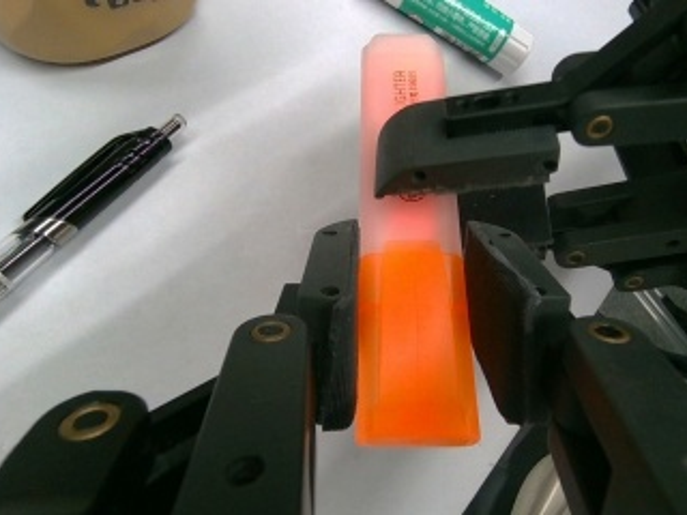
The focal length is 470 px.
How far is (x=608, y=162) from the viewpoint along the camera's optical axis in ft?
0.882

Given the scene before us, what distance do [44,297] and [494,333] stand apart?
5.19 inches

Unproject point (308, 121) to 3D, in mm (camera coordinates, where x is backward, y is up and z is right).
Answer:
(-200, 58, -15)

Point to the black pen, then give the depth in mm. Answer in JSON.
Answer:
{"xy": [44, 230], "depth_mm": 142}

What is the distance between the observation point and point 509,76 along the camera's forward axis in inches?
10.25

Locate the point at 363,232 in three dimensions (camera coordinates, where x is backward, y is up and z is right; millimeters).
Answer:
(-101, 5, 5)

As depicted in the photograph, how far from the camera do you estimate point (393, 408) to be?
8.0 cm

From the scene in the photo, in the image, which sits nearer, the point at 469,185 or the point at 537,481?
the point at 469,185

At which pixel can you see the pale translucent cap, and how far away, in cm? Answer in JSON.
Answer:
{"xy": [387, 80], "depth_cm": 12.2}

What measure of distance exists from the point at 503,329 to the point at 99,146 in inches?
5.89

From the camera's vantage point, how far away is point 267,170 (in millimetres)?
185

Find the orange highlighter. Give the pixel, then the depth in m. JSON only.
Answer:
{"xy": [417, 322], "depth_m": 0.086}

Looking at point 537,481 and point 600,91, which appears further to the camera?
point 537,481

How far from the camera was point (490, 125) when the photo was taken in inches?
4.04

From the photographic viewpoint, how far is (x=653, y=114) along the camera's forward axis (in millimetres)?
92

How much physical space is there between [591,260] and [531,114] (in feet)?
0.172

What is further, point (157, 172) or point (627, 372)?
point (157, 172)

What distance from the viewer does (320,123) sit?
0.202 m

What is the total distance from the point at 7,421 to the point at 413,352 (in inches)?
4.60

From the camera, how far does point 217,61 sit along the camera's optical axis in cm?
19.4

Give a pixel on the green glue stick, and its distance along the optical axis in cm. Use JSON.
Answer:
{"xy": [462, 26], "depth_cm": 23.0}
